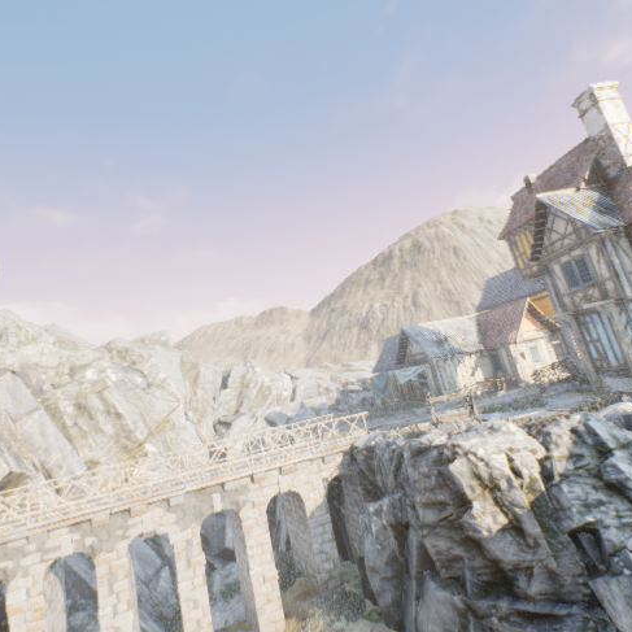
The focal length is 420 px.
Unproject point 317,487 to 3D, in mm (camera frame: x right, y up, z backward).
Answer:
(-45, -8156, -20544)

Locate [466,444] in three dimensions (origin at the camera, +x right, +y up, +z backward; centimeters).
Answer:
(489, -420, -1445)

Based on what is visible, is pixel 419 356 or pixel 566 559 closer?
pixel 566 559

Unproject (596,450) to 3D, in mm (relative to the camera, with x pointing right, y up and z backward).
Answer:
(8274, -3974, -13361)

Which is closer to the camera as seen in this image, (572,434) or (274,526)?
(572,434)

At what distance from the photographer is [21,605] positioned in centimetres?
1542

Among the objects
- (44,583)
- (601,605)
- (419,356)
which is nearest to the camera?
(601,605)

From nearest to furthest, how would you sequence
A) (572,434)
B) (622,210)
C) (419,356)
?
(572,434), (622,210), (419,356)

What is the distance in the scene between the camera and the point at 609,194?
21.4 meters

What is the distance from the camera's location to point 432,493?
49.8 feet

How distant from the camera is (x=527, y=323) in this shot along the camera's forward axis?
33616mm

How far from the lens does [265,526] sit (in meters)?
19.3

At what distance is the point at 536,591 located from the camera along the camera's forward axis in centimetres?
1290

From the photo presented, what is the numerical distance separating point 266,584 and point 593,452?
14017 mm

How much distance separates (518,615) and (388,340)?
29917mm

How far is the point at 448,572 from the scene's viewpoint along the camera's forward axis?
14.9 metres

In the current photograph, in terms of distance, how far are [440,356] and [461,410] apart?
16.1 m

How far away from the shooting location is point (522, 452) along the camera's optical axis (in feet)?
45.6

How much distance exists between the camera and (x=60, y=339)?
36419mm

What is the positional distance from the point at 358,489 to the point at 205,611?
8.51 meters

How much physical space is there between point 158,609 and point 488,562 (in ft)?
64.9

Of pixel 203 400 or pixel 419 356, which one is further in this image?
pixel 203 400

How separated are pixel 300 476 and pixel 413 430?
19.0 ft
